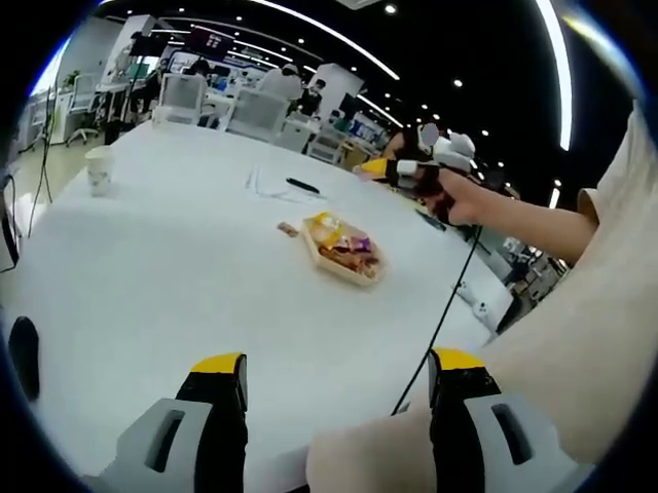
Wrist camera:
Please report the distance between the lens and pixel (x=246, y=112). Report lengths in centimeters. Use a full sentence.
The distance between the lens and pixel (x=246, y=112) is 136.4 centimeters.
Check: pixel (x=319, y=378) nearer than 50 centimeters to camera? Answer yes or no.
Yes
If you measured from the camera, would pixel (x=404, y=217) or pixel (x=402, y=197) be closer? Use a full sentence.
Comparing pixel (x=404, y=217) and pixel (x=402, y=197), the smaller distance from the camera belongs to pixel (x=404, y=217).
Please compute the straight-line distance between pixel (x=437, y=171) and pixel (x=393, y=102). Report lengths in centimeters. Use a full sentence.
From pixel (x=437, y=171) to pixel (x=393, y=102) it is 630.6 centimeters.
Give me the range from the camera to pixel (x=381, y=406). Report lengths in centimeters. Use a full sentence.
The estimated depth of pixel (x=381, y=406) from the camera is 24.2 centimeters.
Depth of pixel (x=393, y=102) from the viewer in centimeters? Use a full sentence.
From the lens, pixel (x=393, y=102) is about 487.1 centimeters away.
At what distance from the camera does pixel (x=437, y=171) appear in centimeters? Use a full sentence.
Pixel (x=437, y=171) is at a depth of 30.5 centimeters.
